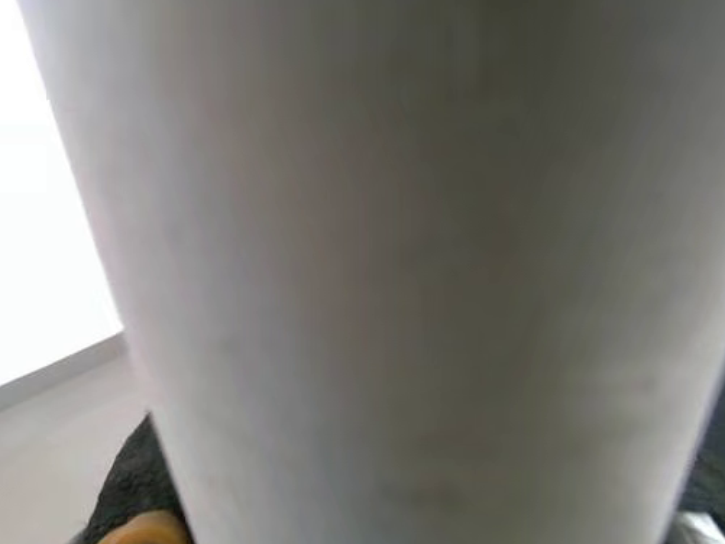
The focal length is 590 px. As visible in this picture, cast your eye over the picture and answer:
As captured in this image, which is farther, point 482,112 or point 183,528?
point 183,528

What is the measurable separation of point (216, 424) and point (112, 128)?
0.104 feet

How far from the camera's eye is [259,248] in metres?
0.052

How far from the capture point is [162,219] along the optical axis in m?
0.054

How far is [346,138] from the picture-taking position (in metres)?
0.044

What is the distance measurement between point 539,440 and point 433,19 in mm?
37

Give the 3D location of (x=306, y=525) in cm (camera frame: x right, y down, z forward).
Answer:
(-0.6, 2.7, 6.1)

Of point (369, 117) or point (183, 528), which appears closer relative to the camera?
point (369, 117)

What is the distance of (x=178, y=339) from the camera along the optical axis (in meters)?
0.061

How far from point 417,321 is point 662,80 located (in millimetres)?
25

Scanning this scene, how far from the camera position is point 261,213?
49 millimetres

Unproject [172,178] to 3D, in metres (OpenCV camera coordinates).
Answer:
(-0.017, -0.009, 0.052)

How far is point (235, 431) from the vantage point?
0.197 ft

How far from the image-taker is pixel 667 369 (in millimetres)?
53

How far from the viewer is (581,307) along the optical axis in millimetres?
48

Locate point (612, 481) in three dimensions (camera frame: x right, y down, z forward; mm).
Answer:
(24, 20, 58)

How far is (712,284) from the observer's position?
0.051 meters

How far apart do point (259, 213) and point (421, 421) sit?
0.077ft

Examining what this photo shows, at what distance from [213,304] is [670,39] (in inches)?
1.72
